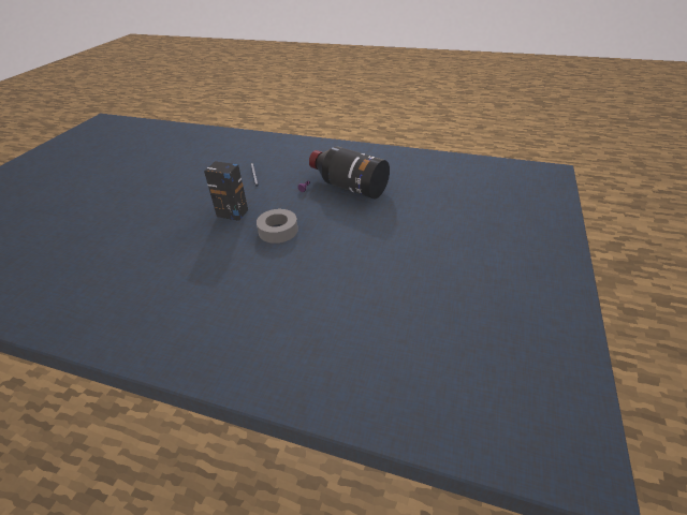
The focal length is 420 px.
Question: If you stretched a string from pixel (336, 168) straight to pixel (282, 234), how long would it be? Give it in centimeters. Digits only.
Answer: 14.7

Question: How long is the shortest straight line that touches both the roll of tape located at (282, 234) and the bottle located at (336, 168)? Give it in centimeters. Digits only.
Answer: 9.7

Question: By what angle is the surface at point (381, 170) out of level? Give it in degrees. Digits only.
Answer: 89

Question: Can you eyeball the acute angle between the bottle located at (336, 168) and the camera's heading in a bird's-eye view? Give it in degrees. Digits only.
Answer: 53

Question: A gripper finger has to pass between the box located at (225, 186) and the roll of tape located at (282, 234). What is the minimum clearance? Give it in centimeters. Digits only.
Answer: 3.9

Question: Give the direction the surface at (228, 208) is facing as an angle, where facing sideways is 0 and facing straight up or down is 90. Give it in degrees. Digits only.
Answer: 0

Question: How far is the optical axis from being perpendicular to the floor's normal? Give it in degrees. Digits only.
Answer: 41

